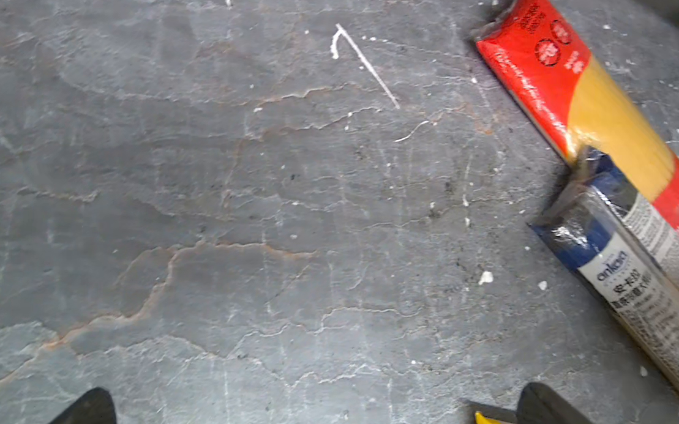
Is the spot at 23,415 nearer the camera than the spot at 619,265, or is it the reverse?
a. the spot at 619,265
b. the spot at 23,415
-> b. the spot at 23,415
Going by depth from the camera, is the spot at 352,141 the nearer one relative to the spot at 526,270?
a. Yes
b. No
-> a. Yes
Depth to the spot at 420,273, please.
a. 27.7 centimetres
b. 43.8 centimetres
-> a. 27.7 centimetres
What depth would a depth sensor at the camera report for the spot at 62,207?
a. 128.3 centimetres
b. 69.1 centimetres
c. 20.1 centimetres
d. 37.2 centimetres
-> c. 20.1 centimetres
